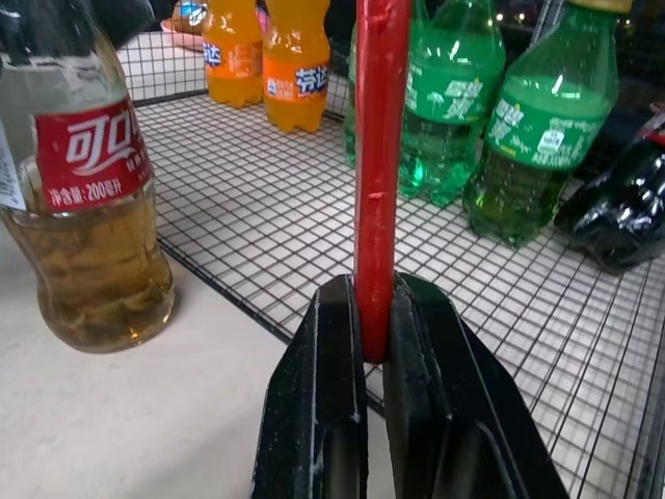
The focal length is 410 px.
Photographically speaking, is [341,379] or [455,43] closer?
[341,379]

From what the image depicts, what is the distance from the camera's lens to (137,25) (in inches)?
6.02

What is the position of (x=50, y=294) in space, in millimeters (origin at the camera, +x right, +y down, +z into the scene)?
(-115, 20, 166)

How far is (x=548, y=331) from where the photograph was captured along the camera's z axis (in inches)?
8.63

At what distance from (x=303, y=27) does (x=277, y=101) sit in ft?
0.215

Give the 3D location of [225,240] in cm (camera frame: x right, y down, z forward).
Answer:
(-6.4, -0.4, 25.5)

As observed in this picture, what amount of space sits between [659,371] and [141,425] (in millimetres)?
245

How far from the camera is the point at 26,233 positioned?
0.475 ft

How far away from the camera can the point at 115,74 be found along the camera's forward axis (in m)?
0.140

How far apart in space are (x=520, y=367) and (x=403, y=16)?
7.15 inches

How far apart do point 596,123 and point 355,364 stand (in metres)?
0.235

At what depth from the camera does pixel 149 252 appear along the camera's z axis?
178mm

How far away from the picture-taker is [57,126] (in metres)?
0.128

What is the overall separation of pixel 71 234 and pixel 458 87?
0.231m

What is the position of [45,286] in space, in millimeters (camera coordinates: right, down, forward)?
(-116, 16, 165)

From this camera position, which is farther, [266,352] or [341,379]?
[266,352]

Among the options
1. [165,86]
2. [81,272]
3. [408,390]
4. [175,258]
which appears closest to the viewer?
[408,390]

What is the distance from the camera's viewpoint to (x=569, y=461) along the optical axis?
6.32 inches

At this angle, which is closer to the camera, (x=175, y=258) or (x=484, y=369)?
(x=484, y=369)

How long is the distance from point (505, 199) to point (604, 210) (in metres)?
0.056

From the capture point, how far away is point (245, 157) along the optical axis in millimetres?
349

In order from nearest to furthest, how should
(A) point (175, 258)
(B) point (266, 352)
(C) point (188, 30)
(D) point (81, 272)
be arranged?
(D) point (81, 272), (B) point (266, 352), (A) point (175, 258), (C) point (188, 30)

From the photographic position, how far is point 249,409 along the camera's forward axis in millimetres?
168
